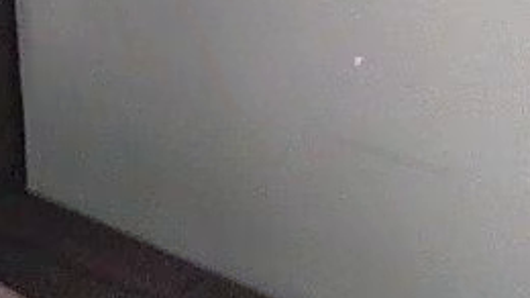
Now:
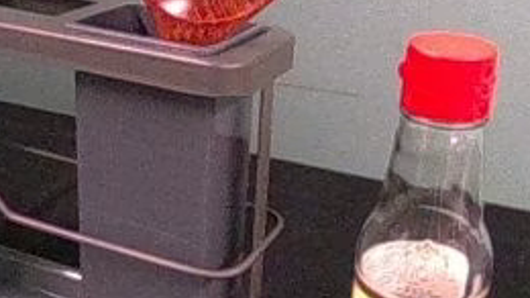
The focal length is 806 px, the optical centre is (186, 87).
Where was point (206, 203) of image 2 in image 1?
out of view
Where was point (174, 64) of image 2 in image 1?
out of view
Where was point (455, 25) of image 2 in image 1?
out of view
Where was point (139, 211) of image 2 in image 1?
out of view
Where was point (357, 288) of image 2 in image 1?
out of view
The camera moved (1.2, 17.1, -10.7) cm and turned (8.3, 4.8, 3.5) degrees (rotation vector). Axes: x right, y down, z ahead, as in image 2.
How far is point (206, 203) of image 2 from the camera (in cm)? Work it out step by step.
In image 1: out of view, so can't triangulate
Estimated depth ≈ 29.5 cm
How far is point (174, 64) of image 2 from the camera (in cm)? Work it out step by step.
In image 1: out of view, so can't triangulate
Estimated depth ≈ 27.2 cm
